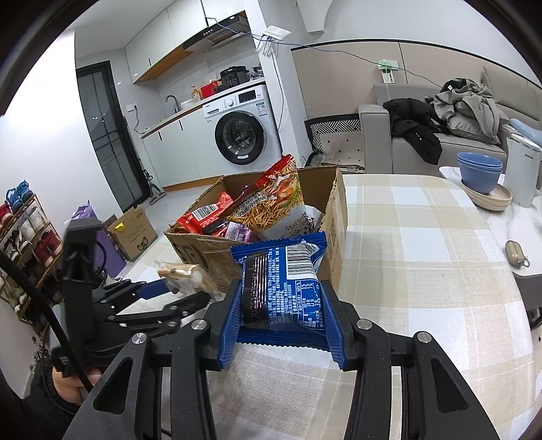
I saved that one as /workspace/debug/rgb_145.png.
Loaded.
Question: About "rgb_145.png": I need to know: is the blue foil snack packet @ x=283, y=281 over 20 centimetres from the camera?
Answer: nope

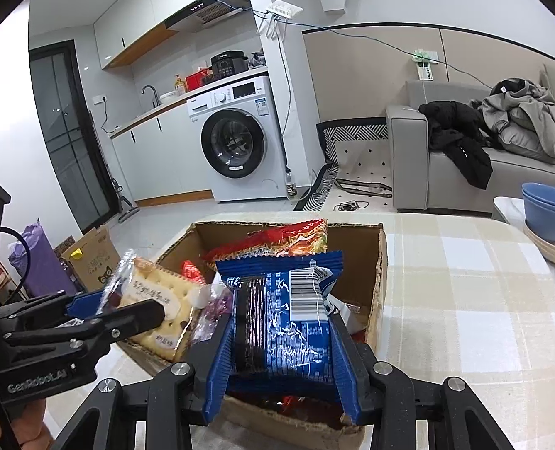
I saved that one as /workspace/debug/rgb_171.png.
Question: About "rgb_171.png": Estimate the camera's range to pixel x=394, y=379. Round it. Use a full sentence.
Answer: From where the picture was taken, pixel x=394, y=379 is about 6 centimetres away.

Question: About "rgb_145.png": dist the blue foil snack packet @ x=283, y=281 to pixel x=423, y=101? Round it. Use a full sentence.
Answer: Taking depth into account, the blue foil snack packet @ x=283, y=281 and pixel x=423, y=101 are 205 centimetres apart.

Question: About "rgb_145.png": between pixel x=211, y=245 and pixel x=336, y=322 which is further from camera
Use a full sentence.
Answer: Of pixel x=211, y=245 and pixel x=336, y=322, the more distant from the viewpoint is pixel x=211, y=245.

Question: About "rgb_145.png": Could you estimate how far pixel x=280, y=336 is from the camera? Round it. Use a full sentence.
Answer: The depth of pixel x=280, y=336 is 10 centimetres.

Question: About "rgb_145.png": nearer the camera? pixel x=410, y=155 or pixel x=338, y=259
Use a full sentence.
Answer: When pixel x=410, y=155 and pixel x=338, y=259 are compared by distance to the camera, the closer is pixel x=338, y=259.

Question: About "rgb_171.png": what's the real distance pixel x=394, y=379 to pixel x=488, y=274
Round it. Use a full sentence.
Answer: distance from pixel x=394, y=379 to pixel x=488, y=274 is roughly 30 centimetres

